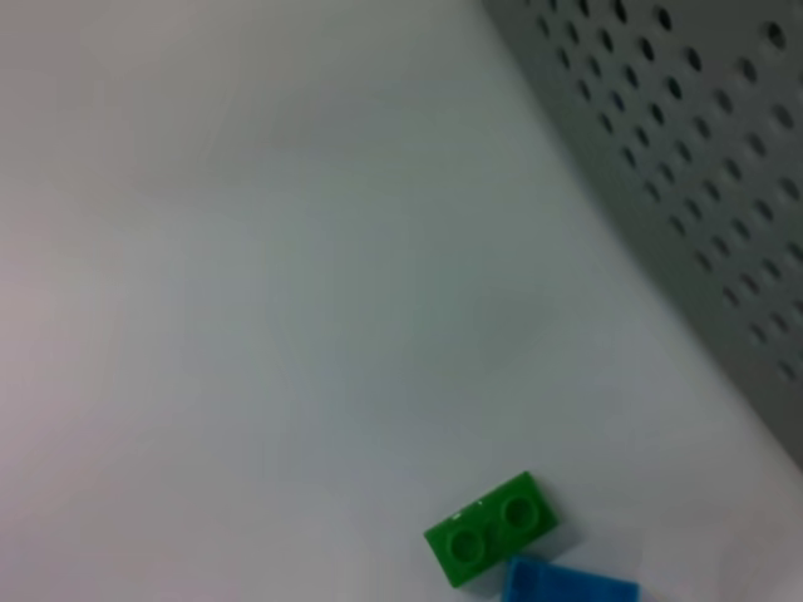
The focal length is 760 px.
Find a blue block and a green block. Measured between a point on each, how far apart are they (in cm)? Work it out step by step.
Blue block: at (565, 585), depth ~ 19.5 cm
Green block: at (488, 527), depth ~ 19.9 cm
Gap across the image ~ 2.3 cm
Depth gap = 19.9 - 19.5 = 0.4 cm
Straight-line distance = sqrt(gap across the image**2 + depth gap**2) = sqrt(2.3**2 + 0.4**2) = 2.3 cm
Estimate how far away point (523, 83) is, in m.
0.23
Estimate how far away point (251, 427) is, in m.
0.21
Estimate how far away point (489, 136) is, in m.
0.23
